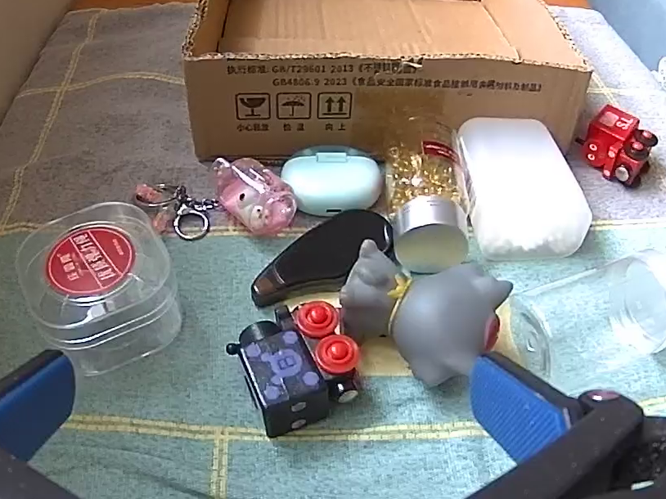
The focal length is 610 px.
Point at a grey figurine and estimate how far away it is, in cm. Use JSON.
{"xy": [437, 318], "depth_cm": 25.5}
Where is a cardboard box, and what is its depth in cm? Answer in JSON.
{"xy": [319, 38], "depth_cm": 47.8}
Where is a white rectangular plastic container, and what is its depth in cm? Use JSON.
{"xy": [528, 207], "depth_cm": 30.5}
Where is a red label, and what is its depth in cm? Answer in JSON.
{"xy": [92, 258], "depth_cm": 28.1}
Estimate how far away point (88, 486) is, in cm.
23.7
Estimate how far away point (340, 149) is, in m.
0.369
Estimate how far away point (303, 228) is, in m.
0.349
